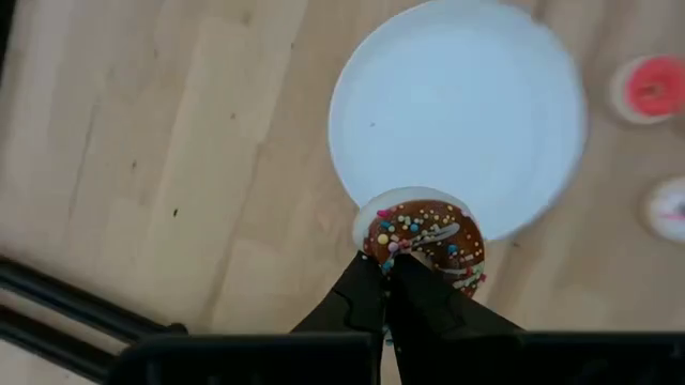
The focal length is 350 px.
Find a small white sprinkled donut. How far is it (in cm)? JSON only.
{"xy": [665, 206], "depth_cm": 27.0}
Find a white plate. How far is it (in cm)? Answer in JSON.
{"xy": [457, 117], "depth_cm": 27.6}
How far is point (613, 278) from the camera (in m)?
0.282
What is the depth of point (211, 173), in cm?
33.1
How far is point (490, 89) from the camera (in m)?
0.272
